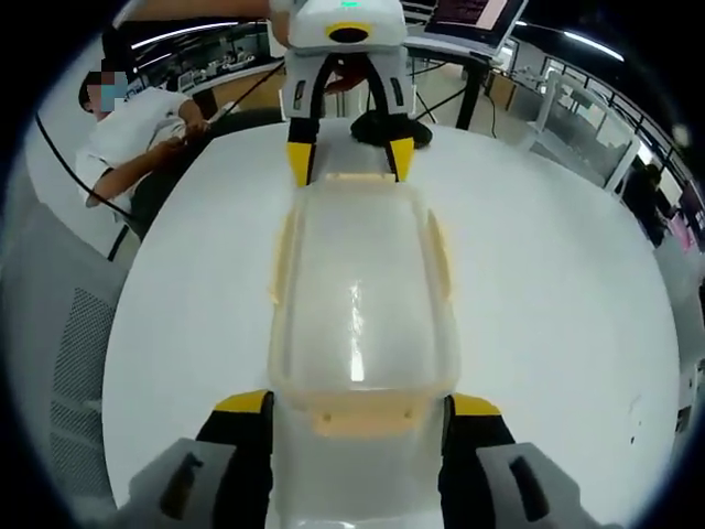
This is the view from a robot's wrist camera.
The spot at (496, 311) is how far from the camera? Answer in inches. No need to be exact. about 6 in
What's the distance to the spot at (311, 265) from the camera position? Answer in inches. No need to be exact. about 6 in
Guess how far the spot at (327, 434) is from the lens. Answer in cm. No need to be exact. about 11 cm
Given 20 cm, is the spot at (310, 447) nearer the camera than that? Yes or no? yes
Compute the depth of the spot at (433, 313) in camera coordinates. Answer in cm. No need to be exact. about 15 cm
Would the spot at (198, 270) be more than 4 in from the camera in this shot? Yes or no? yes
